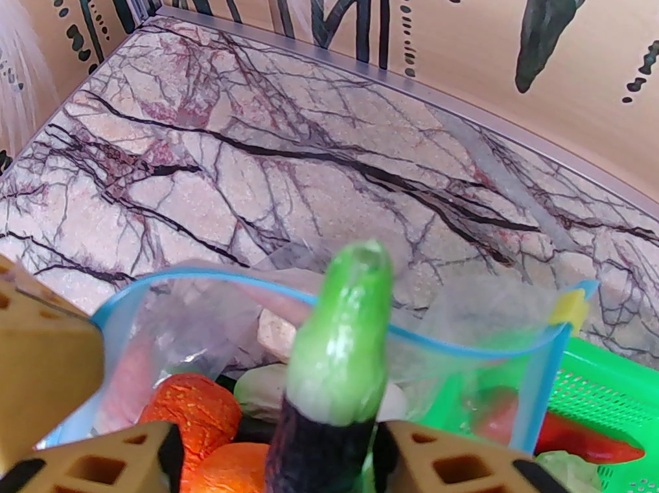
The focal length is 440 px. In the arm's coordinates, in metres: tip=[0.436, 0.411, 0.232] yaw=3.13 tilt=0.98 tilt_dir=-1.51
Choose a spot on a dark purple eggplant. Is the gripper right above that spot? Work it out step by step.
Dark purple eggplant: at (323, 439)
Spot straight below the gripper: (291, 407)
Gap right in the image ~ 0.007 m
Gap up in the image ~ -0.008 m
Image right, in the arm's axes = (cos(yaw), sin(yaw)) = (cos(3.13), sin(3.13)) = (-1.000, 0.012)
Image up, in the arm's axes = (-sin(yaw), cos(yaw)) = (-0.012, -1.000)
Move = gap right * image right + gap up * image up = 0.007 * (-1.000, 0.012) + (-0.008) * (-0.012, -1.000) = (-0.007, 0.008) m
Goal = tip + move = (0.436, 0.411) + (-0.007, 0.008) = (0.429, 0.419) m
Distance to move = sqrt((-0.007)**2 + 0.008**2) = 0.011 m
Lined up (within 0.02 m)? 0.011 < 0.02, so yes
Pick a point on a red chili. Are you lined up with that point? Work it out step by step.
Red chili: at (582, 446)
Spot straight below the gripper: (291, 407)
Gap right in the image ~ 0.198 m
Gap up in the image ~ -0.065 m
Image right, in the arm's axes = (cos(yaw), sin(yaw)) = (cos(3.13), sin(3.13)) = (-1.000, 0.012)
Image up, in the arm's axes = (-sin(yaw), cos(yaw)) = (-0.012, -1.000)
Move = gap right * image right + gap up * image up = 0.198 * (-1.000, 0.012) + (-0.065) * (-0.012, -1.000) = (-0.197, 0.067) m
Goal = tip + move = (0.436, 0.411) + (-0.197, 0.067) = (0.239, 0.478) m
Distance to move = sqrt((-0.197)**2 + 0.067**2) = 0.208 m
Lined up (within 0.02 m)? 0.208 >= 0.02, so no
